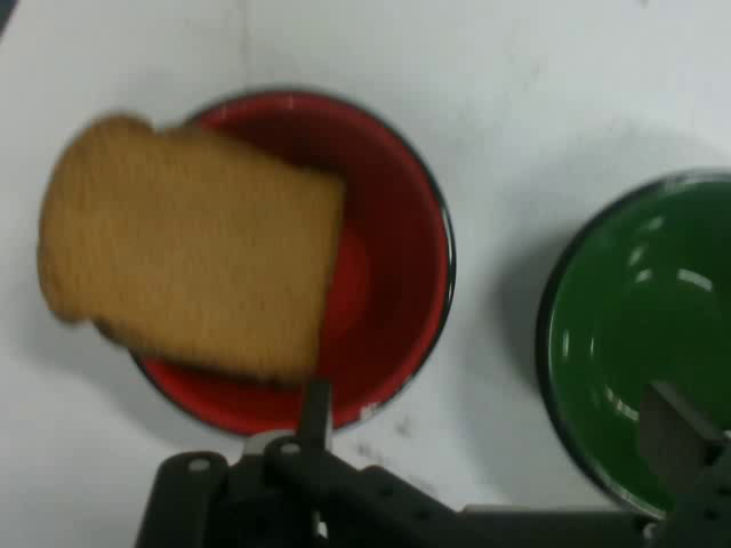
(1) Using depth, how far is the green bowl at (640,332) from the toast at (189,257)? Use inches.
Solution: 8.6 in
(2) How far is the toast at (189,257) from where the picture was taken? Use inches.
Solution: 11.4 in
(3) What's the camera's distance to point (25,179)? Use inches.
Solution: 14.5 in
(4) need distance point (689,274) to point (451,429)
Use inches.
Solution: 5.5 in
